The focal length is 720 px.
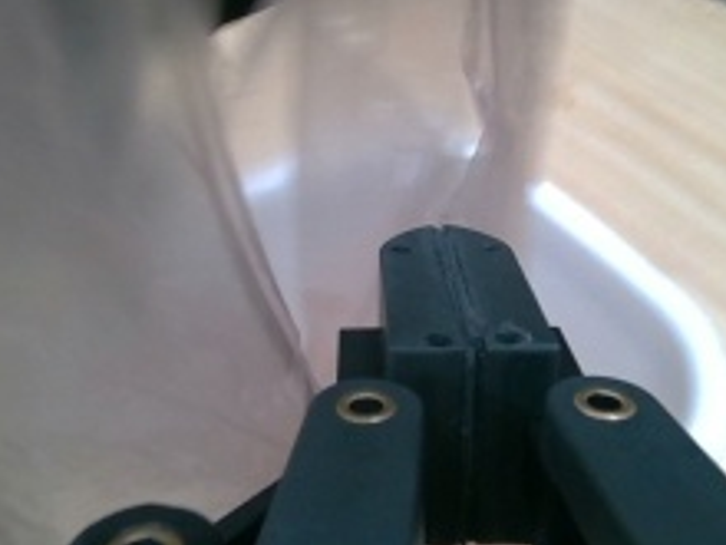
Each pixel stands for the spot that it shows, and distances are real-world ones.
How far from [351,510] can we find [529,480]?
3.1cm

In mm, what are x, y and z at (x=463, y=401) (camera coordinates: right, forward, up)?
(11, 82, -14)

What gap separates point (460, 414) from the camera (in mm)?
82

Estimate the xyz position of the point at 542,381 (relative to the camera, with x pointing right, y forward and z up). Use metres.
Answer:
(0.020, 0.082, -0.012)

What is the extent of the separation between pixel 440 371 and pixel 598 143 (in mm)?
383

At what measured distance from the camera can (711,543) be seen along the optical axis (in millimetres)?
53

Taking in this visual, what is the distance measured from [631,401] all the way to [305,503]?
0.113ft

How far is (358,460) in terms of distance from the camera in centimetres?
6.4

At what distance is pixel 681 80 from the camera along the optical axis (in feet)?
1.520

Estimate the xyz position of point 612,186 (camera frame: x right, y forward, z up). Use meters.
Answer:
(0.142, 0.404, 0.049)

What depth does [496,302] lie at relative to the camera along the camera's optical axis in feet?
0.309

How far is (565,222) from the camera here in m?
0.382

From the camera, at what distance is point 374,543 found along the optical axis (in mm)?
55

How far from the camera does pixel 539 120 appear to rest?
0.450m

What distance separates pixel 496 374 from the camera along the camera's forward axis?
0.082 meters
